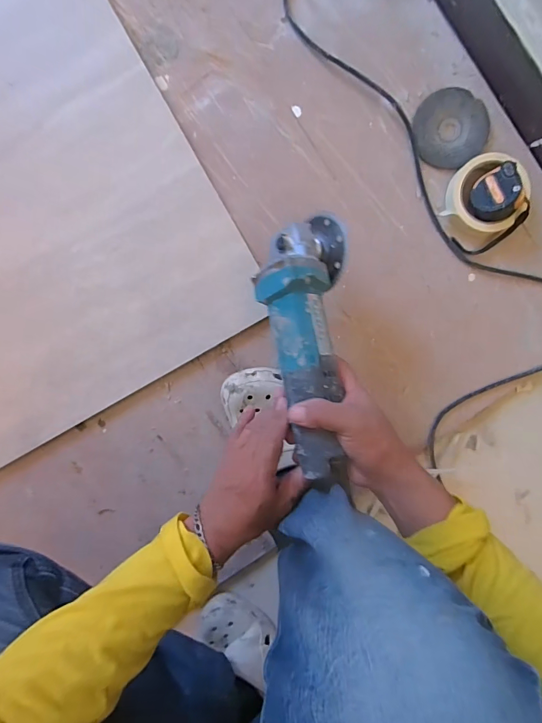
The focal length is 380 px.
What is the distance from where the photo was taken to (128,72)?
52.3 cm

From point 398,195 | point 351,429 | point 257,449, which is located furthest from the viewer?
point 398,195

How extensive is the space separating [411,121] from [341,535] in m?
0.532

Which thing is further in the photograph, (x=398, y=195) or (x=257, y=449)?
(x=398, y=195)

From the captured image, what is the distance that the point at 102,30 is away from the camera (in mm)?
516

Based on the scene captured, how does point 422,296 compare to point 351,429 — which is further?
point 422,296

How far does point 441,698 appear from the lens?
0.141 m

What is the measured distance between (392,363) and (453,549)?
0.284 metres

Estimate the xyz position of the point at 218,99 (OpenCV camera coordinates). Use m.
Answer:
(-0.072, -0.359, 0.524)

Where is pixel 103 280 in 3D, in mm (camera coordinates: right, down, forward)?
(-238, -116, 547)

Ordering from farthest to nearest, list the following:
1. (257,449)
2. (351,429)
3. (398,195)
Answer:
(398,195)
(257,449)
(351,429)

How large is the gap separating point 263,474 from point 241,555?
11.94 inches

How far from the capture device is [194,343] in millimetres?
551

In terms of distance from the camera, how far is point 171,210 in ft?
1.771

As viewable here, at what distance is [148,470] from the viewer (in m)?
0.580

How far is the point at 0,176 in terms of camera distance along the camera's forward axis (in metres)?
0.528

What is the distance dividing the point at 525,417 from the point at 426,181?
0.374 meters

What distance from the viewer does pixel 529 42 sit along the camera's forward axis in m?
0.434

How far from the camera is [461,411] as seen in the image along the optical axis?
0.568 metres

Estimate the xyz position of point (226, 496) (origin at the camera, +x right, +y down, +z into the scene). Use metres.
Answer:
(-0.042, 0.129, 0.367)

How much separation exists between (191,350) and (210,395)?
0.242ft

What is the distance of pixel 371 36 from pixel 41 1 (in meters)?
0.443
